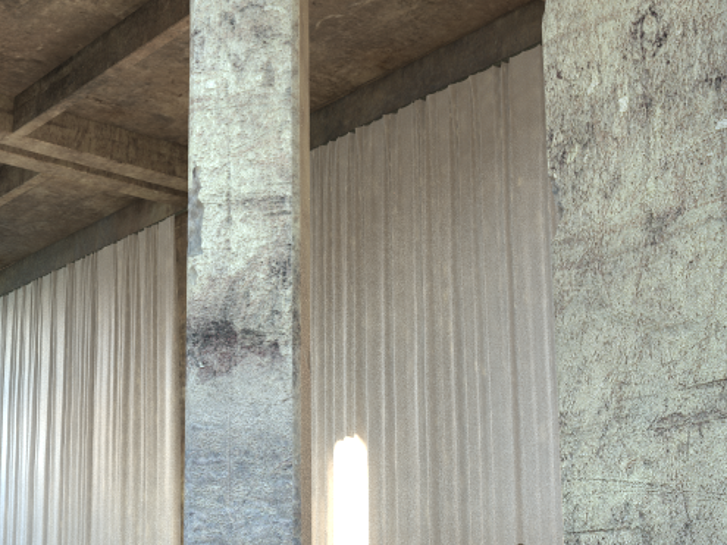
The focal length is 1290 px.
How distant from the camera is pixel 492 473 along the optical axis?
14869 millimetres

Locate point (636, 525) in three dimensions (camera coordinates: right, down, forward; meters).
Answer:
(0.70, 0.65, 3.30)

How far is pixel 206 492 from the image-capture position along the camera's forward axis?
350 centimetres

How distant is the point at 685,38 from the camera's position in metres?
3.50

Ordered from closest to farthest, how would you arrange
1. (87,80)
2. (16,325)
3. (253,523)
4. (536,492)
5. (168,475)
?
(253,523) → (536,492) → (87,80) → (168,475) → (16,325)

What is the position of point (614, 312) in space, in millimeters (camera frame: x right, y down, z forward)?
(671, 110, 3493)

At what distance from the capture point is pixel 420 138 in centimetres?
1688

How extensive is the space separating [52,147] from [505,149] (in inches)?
270

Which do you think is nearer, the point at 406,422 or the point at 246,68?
the point at 246,68

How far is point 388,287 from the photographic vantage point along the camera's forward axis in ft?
55.4

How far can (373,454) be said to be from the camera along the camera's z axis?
16459 mm

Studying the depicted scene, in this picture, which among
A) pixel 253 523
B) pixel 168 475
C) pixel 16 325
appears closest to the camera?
pixel 253 523

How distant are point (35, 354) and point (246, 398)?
21327 millimetres

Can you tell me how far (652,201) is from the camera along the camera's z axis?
3.47 meters

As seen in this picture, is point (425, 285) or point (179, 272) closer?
point (425, 285)

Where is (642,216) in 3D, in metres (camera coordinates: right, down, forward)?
(0.74, -0.14, 3.49)

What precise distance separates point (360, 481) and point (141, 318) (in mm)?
6374

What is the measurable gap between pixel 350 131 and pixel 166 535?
685 centimetres

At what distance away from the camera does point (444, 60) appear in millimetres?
17101

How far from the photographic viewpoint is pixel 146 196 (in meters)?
20.7

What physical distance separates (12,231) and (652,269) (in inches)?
857

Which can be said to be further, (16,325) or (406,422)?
(16,325)

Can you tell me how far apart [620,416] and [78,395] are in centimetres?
2014
